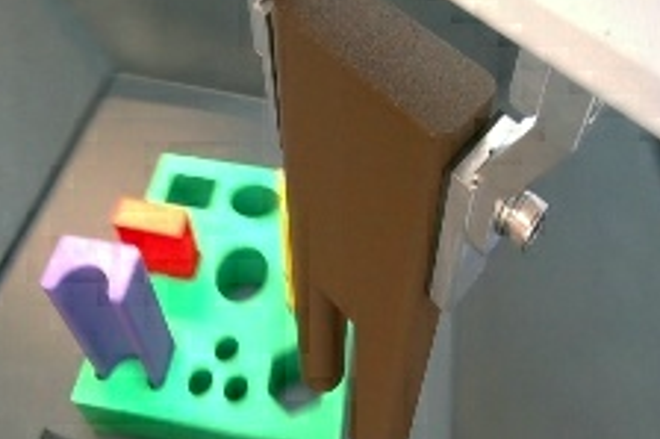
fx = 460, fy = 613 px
**Grasp planning: width of the purple peg? Report lengths in cm.**
6.7 centimeters.

**Between the purple peg at (95, 272) and the green board at (234, 387), how far is it? Report lengths in cm.**
13.5 centimeters.

**which of the green board and the purple peg does the camera see from farther away**
The green board.

